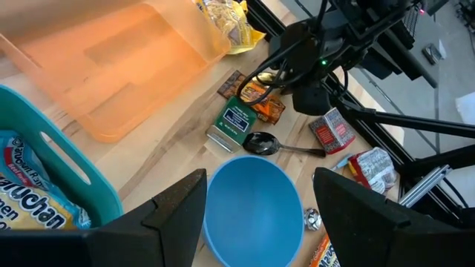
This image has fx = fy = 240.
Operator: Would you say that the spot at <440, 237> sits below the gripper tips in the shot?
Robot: yes
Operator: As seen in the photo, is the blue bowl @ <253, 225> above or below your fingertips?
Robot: below
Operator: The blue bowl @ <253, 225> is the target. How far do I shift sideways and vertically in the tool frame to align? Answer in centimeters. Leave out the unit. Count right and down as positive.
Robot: (1.0, 19.3)
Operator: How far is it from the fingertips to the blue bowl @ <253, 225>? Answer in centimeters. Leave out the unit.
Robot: 27.5
